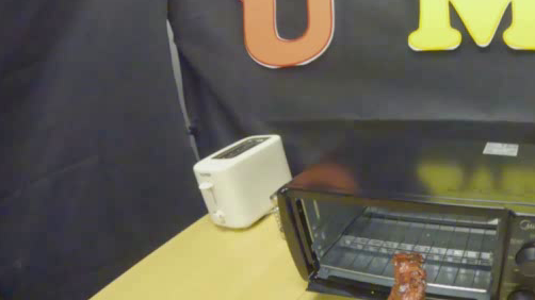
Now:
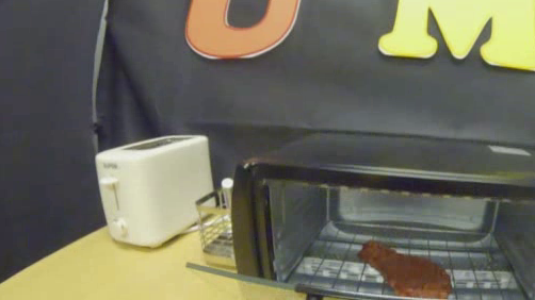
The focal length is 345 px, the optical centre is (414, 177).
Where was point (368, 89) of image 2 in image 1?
[406, 82]
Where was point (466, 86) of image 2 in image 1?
[493, 72]
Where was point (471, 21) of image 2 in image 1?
[491, 8]
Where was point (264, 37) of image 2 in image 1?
[312, 45]
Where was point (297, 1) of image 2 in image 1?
[331, 10]
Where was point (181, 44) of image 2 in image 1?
[244, 57]
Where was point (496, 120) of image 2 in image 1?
[525, 103]
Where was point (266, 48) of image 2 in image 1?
[316, 55]
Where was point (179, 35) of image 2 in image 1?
[241, 50]
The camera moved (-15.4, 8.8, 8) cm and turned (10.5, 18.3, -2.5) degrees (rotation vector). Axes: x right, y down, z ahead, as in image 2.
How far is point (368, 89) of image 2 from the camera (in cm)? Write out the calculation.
In image 1: (406, 82)
Lens distortion: too large to triangulate
Estimated depth: about 64.9 cm
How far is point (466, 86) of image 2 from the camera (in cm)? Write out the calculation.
In image 1: (493, 72)
Lens distortion: too large to triangulate
Estimated depth: about 65.6 cm
